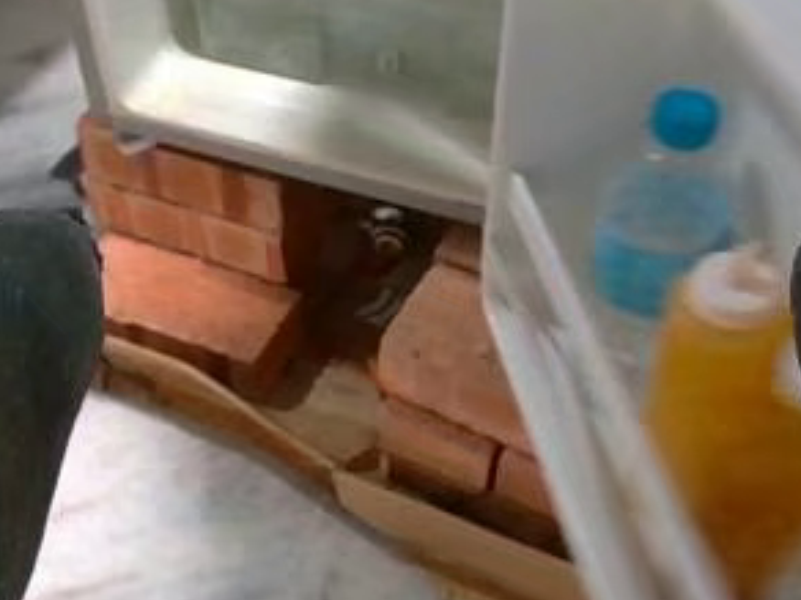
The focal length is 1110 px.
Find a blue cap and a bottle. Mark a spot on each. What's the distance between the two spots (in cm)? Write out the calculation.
Blue cap: at (684, 116), depth ≈ 50.5 cm
Bottle: at (665, 217), depth ≈ 51.5 cm
Offset in the image plane ≈ 4.7 cm
Depth offset = 51.5 - 50.5 = 1.0 cm
Distance = sqrt(offset in the image plane^2 + depth offset^2) = sqrt(4.7^2 + 1.0^2) = 4.8 cm
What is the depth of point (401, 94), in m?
0.894
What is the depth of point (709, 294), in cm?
46.4
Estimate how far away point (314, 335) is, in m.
1.005
